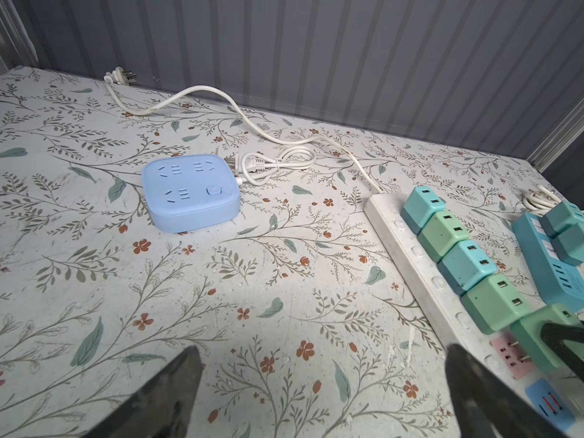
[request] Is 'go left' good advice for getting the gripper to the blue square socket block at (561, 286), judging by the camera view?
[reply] no
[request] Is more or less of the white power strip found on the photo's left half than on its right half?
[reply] less
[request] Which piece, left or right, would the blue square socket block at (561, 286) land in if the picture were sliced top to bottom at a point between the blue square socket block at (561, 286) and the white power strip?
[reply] right
